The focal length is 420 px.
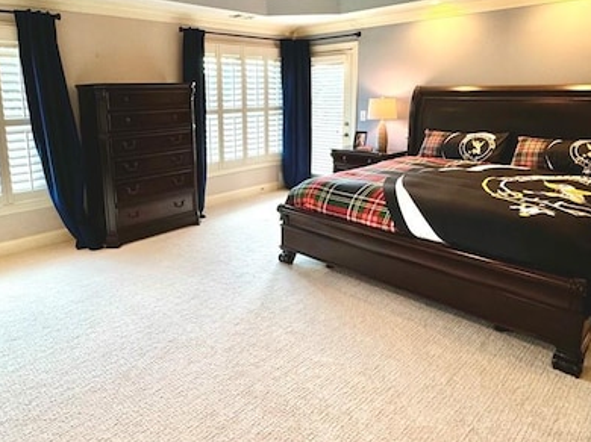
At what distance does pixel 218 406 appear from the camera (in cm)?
208

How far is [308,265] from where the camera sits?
3644 millimetres

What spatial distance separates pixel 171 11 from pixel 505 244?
3818 mm

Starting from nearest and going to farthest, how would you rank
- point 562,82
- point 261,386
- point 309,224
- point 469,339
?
point 261,386
point 469,339
point 309,224
point 562,82

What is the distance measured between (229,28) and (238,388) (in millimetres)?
4259

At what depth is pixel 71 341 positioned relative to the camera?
2.48m

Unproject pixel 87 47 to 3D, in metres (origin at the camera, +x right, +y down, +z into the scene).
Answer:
(-2.04, -1.69, 3.71)

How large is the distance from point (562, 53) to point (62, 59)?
15.2 ft

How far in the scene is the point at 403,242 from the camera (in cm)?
296

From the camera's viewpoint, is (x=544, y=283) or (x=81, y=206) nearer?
(x=544, y=283)

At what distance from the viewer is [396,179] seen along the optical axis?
11.0ft

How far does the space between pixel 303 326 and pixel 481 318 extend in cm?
107

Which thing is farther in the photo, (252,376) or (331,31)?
(331,31)

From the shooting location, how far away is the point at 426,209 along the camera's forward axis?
9.31 ft

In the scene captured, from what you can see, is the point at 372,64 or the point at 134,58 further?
the point at 372,64

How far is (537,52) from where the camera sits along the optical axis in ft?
13.7

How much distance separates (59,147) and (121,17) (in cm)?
152

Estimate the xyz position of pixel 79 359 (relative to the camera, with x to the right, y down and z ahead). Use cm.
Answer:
(-121, 76, 233)

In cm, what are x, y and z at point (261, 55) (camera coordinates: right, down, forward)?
(-47, -225, 544)

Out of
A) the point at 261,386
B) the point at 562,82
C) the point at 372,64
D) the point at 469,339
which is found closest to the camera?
the point at 261,386

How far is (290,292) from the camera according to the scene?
318 centimetres

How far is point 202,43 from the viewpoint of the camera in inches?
179

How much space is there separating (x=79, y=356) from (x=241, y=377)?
933 mm
